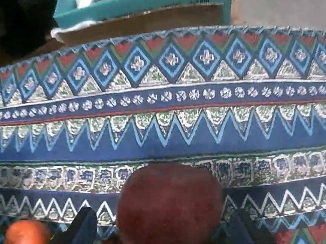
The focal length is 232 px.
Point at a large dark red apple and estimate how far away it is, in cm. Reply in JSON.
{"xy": [170, 211], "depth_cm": 12.5}
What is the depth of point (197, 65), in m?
0.225
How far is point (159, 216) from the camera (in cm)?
12.5
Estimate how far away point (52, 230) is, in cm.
19.3
